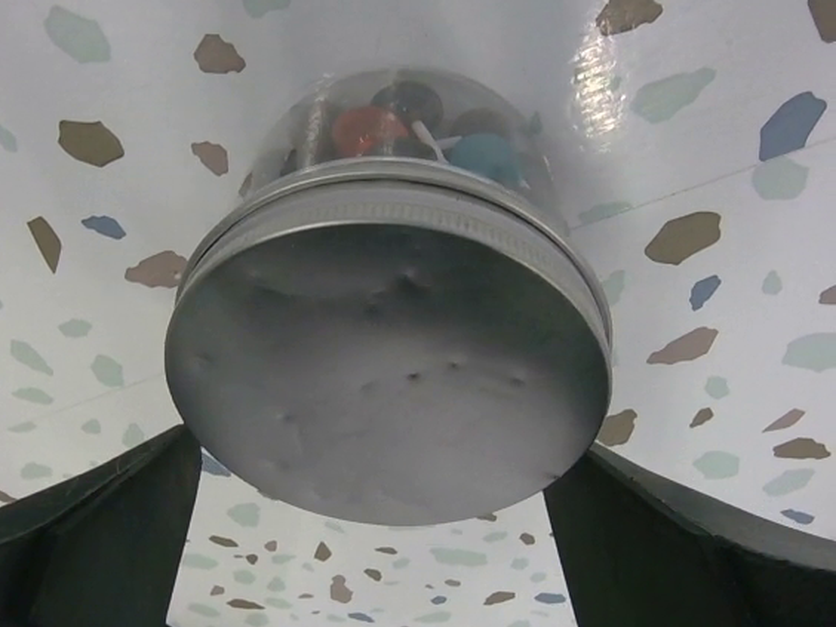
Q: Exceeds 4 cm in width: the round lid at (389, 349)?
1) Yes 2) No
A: 1
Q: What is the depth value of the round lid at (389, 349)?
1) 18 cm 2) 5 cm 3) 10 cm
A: 3
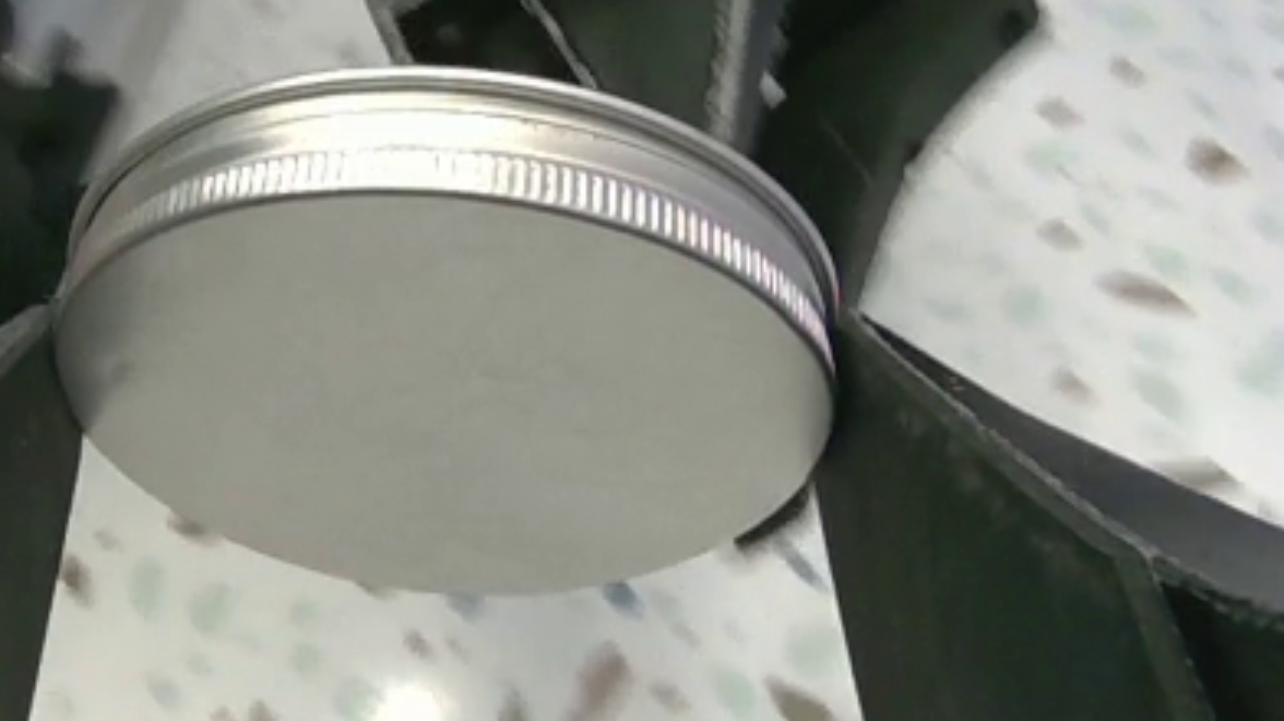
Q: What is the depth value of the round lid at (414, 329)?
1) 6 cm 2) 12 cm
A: 2
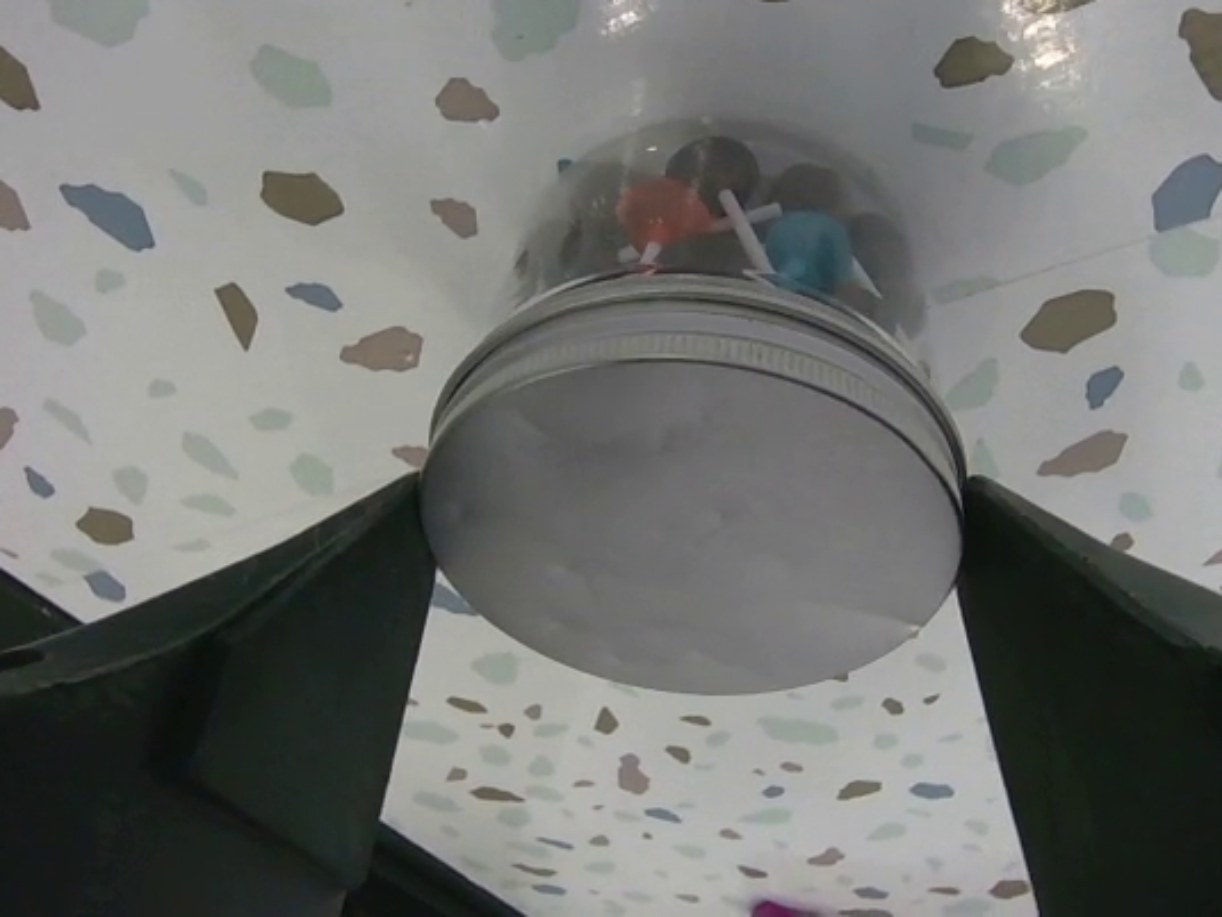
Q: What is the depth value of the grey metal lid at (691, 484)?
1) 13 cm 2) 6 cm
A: 1
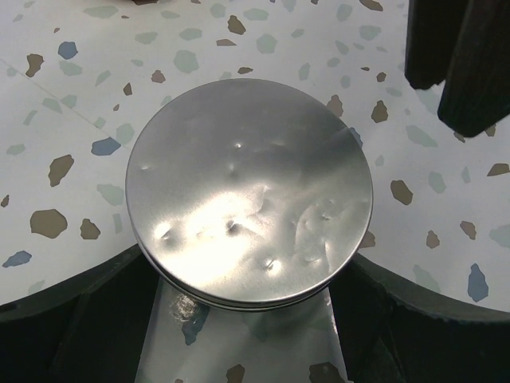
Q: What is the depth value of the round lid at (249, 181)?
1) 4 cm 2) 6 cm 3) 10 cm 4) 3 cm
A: 3
